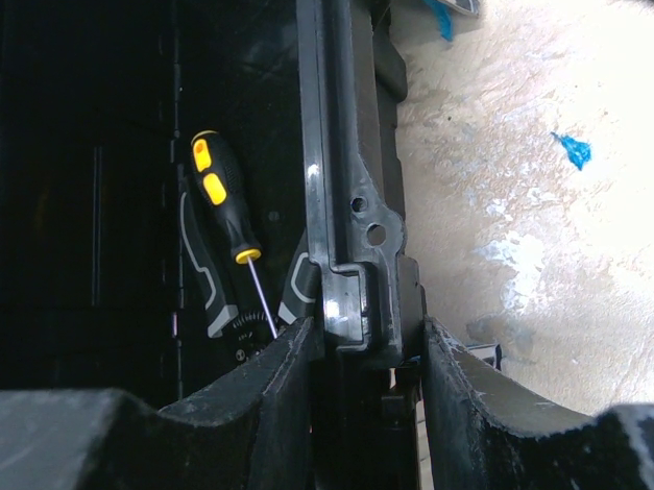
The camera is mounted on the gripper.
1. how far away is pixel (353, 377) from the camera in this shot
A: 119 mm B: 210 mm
A: 119 mm
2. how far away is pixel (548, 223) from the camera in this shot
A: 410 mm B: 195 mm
B: 195 mm
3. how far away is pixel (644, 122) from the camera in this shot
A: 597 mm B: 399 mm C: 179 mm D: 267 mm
C: 179 mm
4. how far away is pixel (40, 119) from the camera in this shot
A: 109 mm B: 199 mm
B: 199 mm
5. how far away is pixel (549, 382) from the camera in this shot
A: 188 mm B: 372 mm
A: 188 mm
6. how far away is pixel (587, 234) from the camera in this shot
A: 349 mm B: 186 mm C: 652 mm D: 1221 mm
B: 186 mm
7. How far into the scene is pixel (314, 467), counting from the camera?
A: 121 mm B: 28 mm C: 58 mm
A: 121 mm
